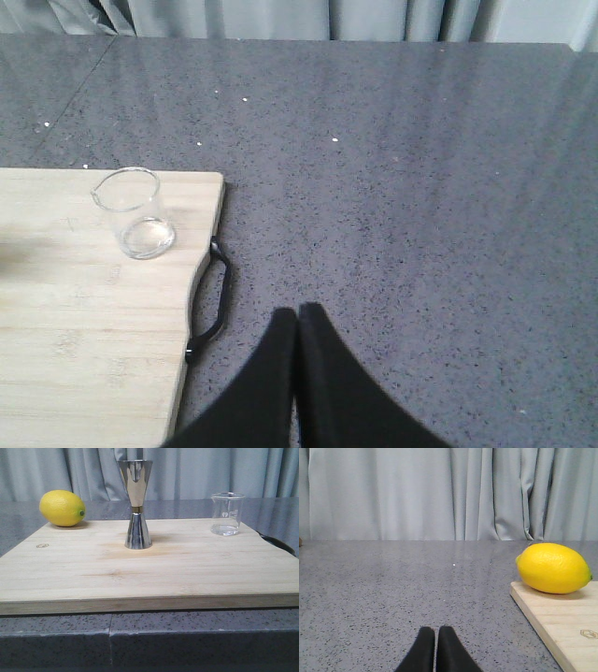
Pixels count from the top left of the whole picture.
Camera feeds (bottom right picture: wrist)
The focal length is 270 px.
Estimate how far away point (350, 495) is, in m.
0.67
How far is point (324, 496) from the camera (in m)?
0.66
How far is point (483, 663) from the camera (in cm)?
25.6
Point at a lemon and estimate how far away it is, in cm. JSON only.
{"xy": [554, 567], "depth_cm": 32.8}
